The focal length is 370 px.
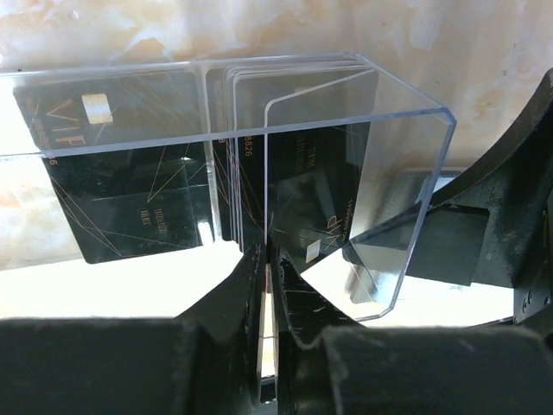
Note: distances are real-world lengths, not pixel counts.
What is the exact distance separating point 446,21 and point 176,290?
18.6 centimetres

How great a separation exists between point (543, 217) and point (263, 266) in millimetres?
109

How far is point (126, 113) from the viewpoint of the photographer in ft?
0.438

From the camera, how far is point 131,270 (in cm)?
19.4

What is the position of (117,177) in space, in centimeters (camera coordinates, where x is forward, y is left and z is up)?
(15.0, 6.5, 1.2)

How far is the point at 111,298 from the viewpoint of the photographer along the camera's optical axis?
203mm

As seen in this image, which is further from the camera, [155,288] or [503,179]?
[155,288]

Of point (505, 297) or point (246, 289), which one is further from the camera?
point (505, 297)

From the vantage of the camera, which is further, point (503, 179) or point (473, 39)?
point (473, 39)

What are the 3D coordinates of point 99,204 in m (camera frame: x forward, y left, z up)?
(0.155, 0.075, 0.001)

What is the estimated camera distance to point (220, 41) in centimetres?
13.8

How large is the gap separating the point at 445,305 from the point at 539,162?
0.194 metres

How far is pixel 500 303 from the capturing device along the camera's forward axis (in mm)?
312

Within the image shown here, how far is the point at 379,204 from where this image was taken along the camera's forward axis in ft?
0.682

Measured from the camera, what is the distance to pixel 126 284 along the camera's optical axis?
0.652 ft

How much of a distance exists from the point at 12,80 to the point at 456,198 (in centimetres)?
17.0

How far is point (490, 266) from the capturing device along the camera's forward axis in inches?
6.59

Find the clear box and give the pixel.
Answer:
(152,95)
